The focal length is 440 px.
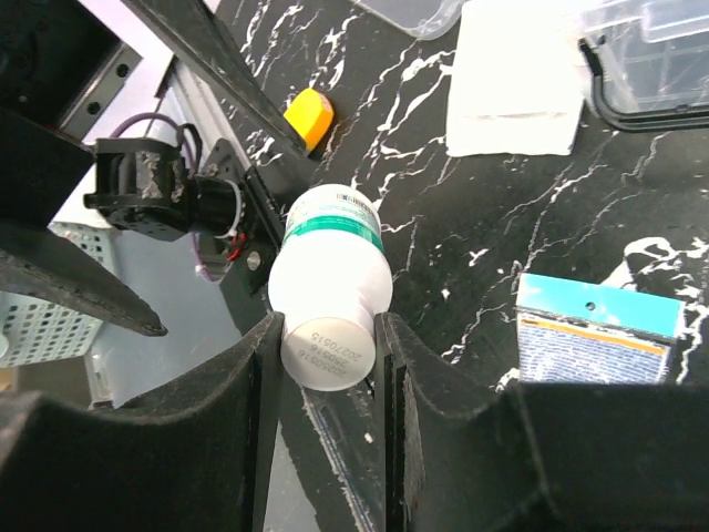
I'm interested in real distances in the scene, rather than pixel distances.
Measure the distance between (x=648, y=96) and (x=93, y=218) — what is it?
0.430 metres

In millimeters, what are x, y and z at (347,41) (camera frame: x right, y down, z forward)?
(-7, -208, 394)

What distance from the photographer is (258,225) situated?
1.507 feet

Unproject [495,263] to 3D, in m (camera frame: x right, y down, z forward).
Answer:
(0.091, -0.004, 0.284)

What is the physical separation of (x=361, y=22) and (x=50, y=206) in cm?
30.6

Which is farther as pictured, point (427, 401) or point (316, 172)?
point (316, 172)

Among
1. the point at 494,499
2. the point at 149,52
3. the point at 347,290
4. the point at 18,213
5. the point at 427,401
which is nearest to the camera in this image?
the point at 494,499

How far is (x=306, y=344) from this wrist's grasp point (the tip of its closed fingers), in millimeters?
23

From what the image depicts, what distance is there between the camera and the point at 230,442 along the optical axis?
0.255 feet

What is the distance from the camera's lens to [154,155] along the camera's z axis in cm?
38.4

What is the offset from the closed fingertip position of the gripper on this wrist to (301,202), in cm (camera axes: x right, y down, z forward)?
(-1.5, -4.6, 4.2)

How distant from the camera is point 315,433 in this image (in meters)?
0.385

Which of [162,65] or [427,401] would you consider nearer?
[427,401]

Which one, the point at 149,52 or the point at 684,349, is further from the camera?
the point at 149,52

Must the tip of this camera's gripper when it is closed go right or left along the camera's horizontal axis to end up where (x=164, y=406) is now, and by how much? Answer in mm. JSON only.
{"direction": "left", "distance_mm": 21}

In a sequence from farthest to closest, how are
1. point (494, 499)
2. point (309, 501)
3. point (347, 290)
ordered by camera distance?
1. point (309, 501)
2. point (347, 290)
3. point (494, 499)

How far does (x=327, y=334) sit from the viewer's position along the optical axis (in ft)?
0.415

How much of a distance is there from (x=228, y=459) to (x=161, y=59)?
0.699 m

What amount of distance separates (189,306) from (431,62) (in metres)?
0.409

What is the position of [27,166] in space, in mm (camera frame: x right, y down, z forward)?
(-129, -40, 169)

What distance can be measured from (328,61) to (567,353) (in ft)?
1.080

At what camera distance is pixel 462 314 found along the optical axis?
0.297 meters

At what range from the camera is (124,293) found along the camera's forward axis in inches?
6.98

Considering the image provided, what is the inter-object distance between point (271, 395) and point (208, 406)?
2.03 inches

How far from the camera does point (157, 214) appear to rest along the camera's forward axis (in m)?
0.386

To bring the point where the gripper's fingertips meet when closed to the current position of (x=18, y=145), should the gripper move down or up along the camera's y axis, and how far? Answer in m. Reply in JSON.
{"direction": "up", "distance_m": 0.063}

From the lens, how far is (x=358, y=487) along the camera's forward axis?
0.348 meters
